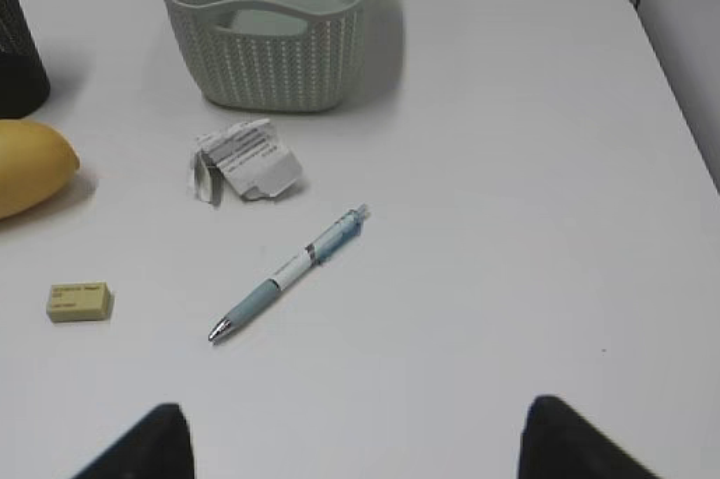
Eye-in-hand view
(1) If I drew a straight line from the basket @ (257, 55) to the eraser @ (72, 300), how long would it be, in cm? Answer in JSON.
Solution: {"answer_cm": 21.3}
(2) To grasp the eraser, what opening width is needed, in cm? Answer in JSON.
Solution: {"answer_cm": 2.2}
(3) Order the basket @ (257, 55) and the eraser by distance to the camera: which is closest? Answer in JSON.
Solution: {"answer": "eraser"}
